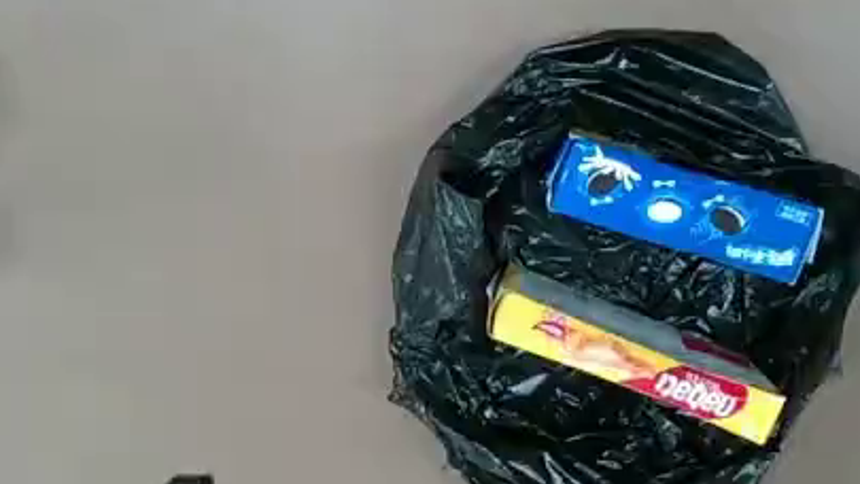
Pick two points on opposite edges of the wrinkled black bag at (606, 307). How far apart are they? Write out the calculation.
Physical span ≈ 33.4 cm
Edge pixels: (448, 457), (797, 128)
Apparent span = √((797 − 448)² + (457 − 128)²) = 480 px
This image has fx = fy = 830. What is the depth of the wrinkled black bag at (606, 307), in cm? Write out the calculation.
Distance from the camera = focal length × physical span / apparent span = 830 × 33.4 / 480 = 57.8 cm
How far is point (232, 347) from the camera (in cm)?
62.9
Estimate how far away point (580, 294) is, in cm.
59.5
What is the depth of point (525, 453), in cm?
59.3
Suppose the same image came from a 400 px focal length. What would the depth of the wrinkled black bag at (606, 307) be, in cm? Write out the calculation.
Distance from the camera = focal length × physical span / apparent span = 400 × 33.4 / 480 = 27.8 cm
